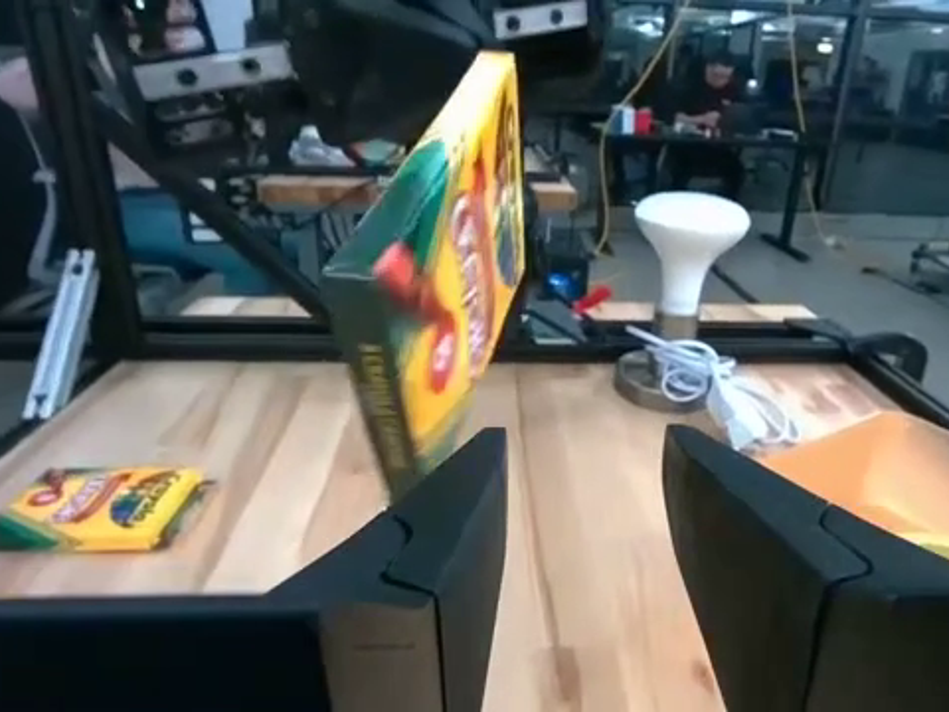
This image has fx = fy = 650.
fingertip advance needed to reach the box seen at (424,275) (cm): 1.6
jaw alignment to the box seen at (424,275) (cm; use signs: + is right and down): -3.0, -2.8
